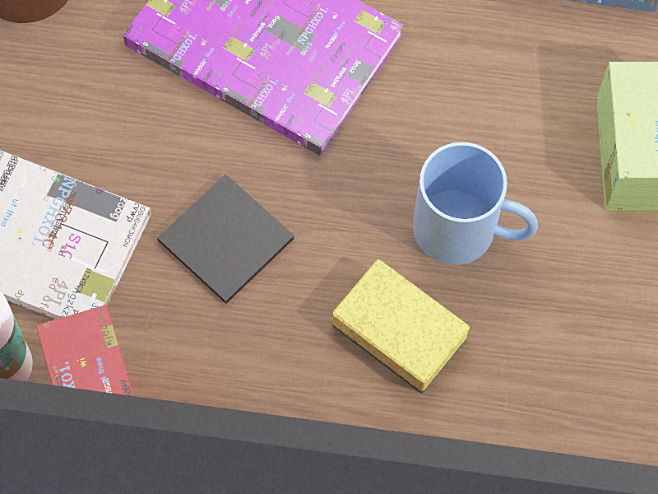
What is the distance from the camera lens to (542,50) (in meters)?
1.74

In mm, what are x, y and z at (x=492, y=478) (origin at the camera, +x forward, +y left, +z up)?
(1126, -105, -149)

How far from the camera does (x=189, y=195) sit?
5.487 feet

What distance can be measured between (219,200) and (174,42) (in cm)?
16.9

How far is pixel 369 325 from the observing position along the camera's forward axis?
5.216 feet

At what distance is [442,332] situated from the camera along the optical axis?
158.9cm

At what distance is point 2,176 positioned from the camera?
1.66m

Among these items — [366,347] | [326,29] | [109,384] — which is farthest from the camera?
[326,29]

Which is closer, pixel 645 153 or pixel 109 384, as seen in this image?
pixel 109 384

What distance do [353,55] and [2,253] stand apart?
38.8 centimetres

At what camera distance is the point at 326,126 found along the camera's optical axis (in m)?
1.68

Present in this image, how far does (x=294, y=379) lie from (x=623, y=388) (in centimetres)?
30.3

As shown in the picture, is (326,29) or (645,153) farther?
(326,29)

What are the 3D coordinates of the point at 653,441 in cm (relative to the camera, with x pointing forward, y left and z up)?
(159.0, -29.6, -17.7)

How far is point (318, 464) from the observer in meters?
1.15

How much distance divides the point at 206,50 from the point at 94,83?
0.12m

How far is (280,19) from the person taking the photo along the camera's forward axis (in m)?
1.72
